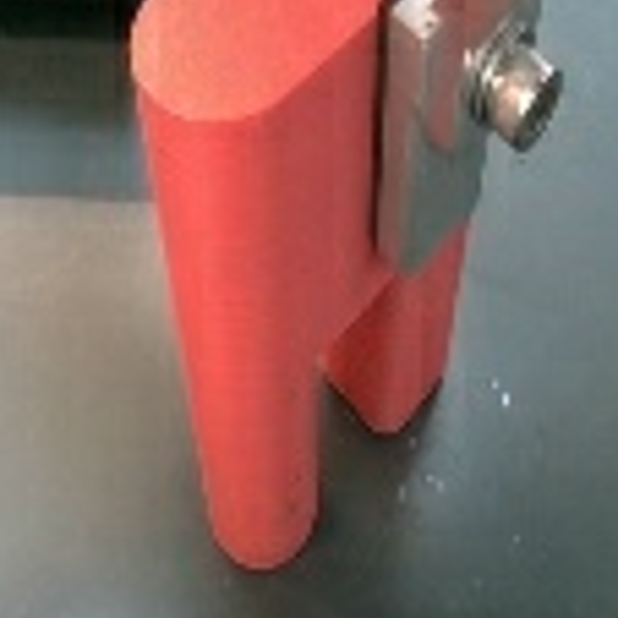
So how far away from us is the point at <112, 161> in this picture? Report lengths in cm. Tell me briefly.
The depth of the point at <112, 161> is 23.1 centimeters.

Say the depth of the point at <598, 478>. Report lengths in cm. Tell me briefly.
From where the picture was taken, the point at <598, 478> is about 19.7 centimeters away.

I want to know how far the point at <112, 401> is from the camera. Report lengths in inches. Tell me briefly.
In camera coordinates, the point at <112, 401> has a depth of 7.9 inches.

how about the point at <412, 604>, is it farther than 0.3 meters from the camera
No.

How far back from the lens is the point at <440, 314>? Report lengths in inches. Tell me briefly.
Looking through the camera, the point at <440, 314> is about 7.5 inches away.

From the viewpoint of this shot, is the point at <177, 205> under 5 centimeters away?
No.

